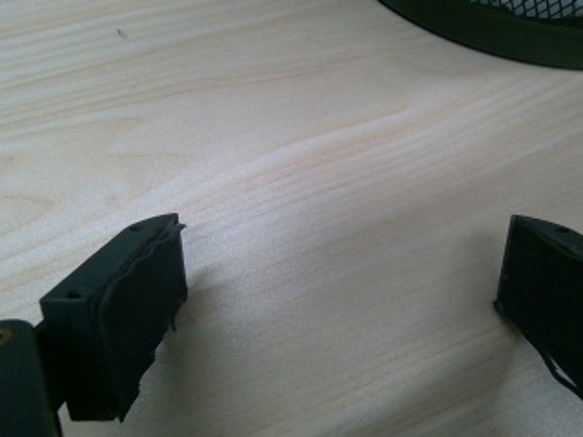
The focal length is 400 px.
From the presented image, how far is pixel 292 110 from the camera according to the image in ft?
0.474

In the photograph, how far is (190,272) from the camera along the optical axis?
0.118 metres

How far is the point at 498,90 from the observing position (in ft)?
0.475

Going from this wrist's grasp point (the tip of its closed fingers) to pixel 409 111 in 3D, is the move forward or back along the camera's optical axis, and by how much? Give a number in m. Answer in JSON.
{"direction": "forward", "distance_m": 0.029}

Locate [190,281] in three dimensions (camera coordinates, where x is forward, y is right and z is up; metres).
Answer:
(0.116, -0.029, -0.018)

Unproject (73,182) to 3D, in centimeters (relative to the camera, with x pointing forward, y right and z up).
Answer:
(13.4, -7.2, 1.2)

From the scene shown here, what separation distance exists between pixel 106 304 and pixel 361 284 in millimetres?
71

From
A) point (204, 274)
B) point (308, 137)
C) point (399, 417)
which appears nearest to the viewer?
point (399, 417)

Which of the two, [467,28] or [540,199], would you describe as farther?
[467,28]

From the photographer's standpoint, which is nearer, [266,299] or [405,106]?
[266,299]

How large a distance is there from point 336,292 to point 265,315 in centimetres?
2.1

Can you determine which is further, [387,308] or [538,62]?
[538,62]

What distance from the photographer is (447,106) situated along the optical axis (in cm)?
14.2

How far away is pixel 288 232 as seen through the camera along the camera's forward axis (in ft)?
0.400

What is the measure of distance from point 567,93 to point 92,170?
0.569 feet

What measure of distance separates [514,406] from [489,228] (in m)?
0.050

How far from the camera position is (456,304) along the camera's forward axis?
0.109 m

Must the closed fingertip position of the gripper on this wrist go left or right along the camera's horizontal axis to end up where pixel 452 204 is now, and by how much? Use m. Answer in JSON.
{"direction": "right", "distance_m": 0.037}

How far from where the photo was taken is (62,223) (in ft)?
0.416

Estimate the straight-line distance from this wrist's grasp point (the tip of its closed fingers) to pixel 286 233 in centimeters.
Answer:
1.9

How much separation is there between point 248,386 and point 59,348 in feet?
0.172

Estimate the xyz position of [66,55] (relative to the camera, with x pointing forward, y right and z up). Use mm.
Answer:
(163, -91, 66)

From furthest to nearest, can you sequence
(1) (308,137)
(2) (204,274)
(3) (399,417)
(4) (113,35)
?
(4) (113,35) → (1) (308,137) → (2) (204,274) → (3) (399,417)

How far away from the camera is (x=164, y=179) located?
133 millimetres

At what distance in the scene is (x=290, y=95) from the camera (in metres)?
0.148

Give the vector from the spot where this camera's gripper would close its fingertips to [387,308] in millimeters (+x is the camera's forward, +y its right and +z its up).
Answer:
(-3, 12, -18)

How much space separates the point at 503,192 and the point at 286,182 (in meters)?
0.071
